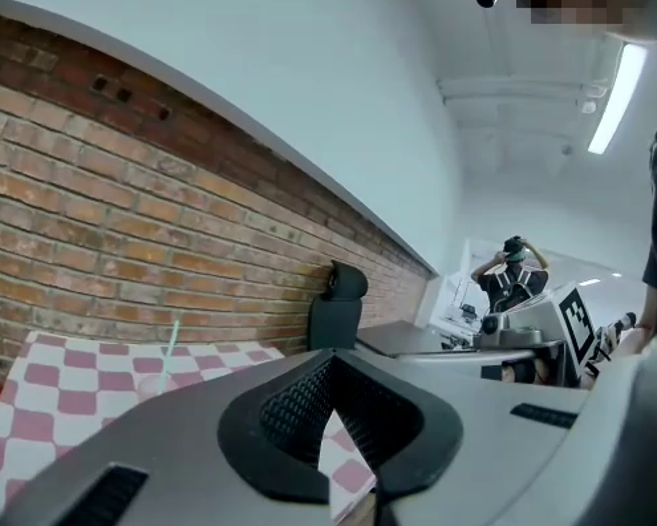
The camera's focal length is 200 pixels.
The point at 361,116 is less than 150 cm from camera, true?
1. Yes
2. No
1

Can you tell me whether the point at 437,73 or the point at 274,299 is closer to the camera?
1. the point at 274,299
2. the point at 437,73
1

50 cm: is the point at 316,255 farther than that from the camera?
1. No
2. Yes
2

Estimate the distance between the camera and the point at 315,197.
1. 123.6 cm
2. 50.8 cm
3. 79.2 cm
3

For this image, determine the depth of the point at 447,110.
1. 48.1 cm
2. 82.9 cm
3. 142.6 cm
3

